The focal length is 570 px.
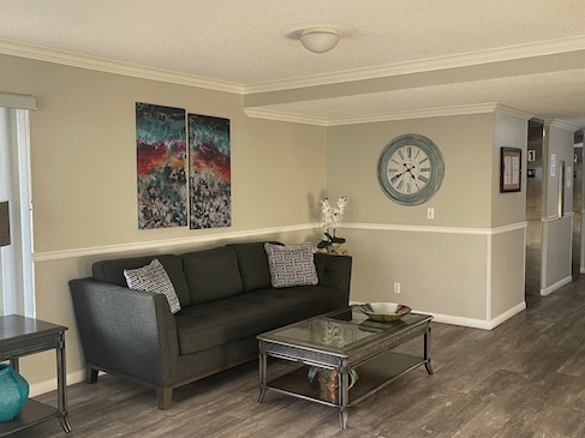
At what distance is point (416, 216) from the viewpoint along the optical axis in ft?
19.9

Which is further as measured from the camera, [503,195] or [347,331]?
[503,195]

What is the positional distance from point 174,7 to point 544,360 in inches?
152

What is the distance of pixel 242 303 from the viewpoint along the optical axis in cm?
452

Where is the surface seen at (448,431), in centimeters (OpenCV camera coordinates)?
(91, 124, 338)

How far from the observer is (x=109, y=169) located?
14.1 feet

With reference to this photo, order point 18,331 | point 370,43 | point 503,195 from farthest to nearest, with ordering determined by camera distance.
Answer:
point 503,195 → point 370,43 → point 18,331

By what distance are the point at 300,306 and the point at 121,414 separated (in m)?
1.69

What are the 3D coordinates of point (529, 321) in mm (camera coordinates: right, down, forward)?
(2427, 1048, 5955)

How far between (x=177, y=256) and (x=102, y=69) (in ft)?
5.02

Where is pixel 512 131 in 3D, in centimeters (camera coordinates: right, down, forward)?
(226, -90, 596)

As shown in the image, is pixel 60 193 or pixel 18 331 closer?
pixel 18 331

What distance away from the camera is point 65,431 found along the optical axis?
3.35 metres

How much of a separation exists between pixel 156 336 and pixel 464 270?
3374 mm

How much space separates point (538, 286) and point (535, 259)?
33cm

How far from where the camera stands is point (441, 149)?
5819 mm

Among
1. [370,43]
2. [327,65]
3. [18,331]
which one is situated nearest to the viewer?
[18,331]

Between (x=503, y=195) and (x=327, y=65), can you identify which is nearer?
(x=327, y=65)

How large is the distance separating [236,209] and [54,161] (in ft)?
6.30

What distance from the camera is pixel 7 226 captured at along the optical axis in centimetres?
320

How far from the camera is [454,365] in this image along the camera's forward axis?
4.57 metres

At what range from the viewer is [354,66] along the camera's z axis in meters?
4.45

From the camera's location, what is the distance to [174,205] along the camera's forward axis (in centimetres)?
481
